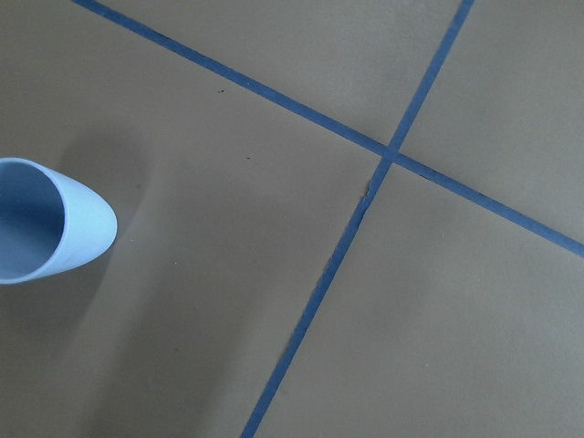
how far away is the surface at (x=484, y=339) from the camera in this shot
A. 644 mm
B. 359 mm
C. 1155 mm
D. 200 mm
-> B
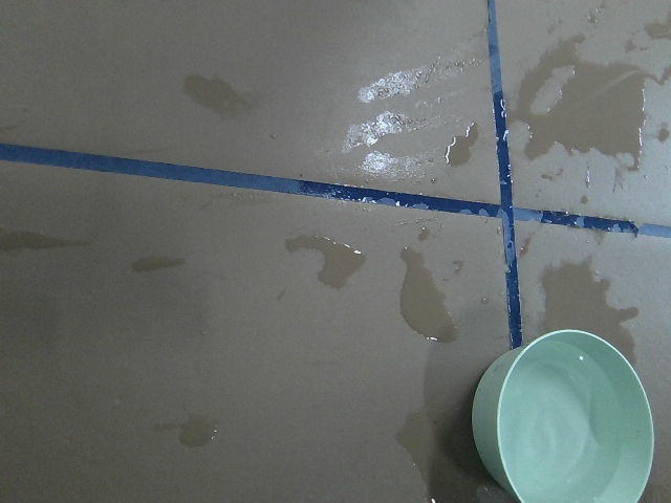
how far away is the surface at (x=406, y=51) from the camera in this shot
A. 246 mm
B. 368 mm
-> B
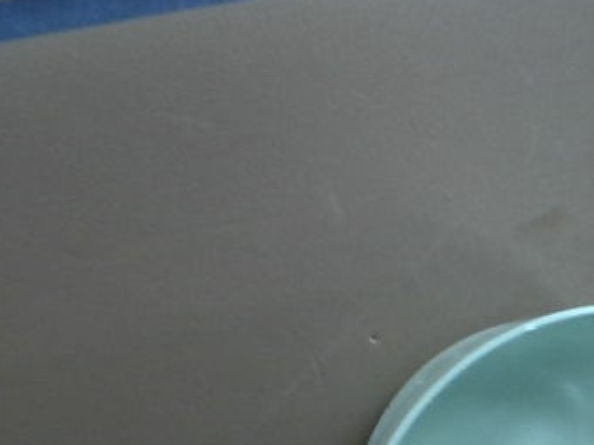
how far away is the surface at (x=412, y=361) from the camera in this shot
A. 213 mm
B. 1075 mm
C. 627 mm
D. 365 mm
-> A
